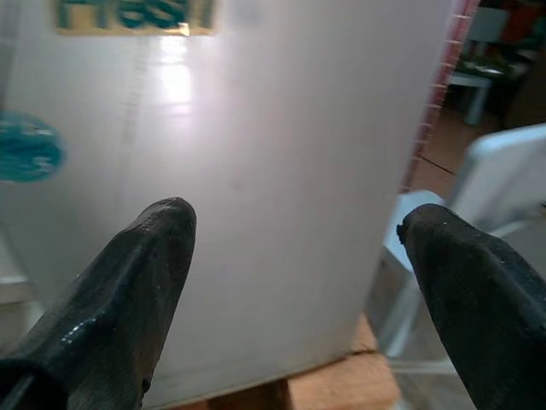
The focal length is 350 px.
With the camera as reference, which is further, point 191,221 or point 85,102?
point 85,102

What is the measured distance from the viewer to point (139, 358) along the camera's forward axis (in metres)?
0.07

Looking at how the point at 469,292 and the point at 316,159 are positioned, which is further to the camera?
the point at 316,159

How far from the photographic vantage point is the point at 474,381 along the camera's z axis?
71 mm

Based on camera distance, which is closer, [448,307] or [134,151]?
[448,307]

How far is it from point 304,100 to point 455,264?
0.27 m

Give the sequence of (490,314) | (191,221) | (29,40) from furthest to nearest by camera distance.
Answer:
1. (29,40)
2. (191,221)
3. (490,314)

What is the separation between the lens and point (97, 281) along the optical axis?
0.203 ft

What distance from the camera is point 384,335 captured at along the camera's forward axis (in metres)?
0.88

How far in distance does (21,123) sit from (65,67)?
0.188 feet

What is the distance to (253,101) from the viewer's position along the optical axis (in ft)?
1.02

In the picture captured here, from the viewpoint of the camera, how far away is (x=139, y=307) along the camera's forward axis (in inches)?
2.58

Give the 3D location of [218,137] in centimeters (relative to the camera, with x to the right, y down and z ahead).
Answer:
(-4.9, -5.9, 32.1)

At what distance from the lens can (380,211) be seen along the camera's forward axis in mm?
456

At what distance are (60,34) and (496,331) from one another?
29.1 centimetres

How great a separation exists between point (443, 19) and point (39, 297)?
0.50 meters

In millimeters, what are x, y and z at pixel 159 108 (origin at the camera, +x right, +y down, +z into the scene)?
(-94, -77, 288)

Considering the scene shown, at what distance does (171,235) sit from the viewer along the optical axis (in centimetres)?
8.3

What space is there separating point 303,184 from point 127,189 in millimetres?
181

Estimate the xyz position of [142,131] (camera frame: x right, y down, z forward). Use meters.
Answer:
(-0.111, -0.059, 0.295)

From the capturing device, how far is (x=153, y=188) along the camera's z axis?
332mm

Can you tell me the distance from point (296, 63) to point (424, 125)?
0.18 meters

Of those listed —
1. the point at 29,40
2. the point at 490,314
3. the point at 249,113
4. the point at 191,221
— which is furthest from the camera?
the point at 249,113
